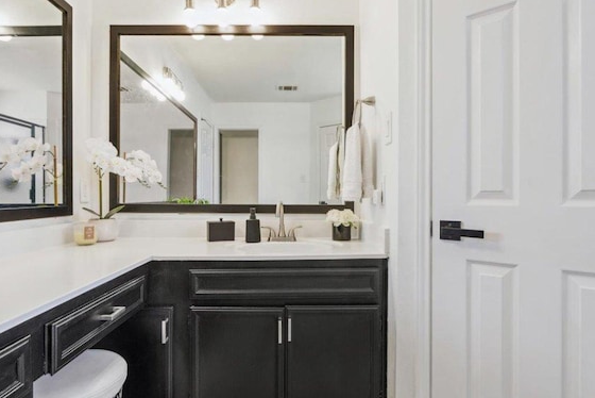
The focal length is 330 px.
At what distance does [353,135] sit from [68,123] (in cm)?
155

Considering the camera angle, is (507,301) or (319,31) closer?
(507,301)

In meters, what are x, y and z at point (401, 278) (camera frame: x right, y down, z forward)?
(0.43, 0.33, 1.41)

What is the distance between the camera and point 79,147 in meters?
1.89

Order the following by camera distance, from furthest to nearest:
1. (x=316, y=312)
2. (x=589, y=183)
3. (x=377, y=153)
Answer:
(x=377, y=153) > (x=316, y=312) > (x=589, y=183)

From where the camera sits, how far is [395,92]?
1.45 m

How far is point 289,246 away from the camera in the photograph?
6.30 feet

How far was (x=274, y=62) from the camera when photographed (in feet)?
7.04

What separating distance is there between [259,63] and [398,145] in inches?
46.2

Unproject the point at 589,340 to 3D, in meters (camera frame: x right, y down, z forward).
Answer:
(0.90, 0.44, 1.06)

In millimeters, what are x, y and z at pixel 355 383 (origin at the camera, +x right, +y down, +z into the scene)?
(259, 832, 1500)

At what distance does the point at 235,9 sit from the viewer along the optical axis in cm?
208

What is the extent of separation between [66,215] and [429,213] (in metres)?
1.83

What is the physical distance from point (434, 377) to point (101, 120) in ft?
7.33

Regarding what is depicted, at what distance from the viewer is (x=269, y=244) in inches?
75.1

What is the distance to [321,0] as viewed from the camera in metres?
2.11

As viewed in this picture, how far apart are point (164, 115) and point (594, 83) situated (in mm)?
2044

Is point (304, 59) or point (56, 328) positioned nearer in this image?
point (56, 328)

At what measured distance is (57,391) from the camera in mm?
969

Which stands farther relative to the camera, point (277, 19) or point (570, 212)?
point (277, 19)

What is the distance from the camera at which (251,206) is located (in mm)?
2107

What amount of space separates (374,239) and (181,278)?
0.99 meters

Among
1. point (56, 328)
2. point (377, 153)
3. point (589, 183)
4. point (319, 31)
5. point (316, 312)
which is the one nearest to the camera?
point (56, 328)
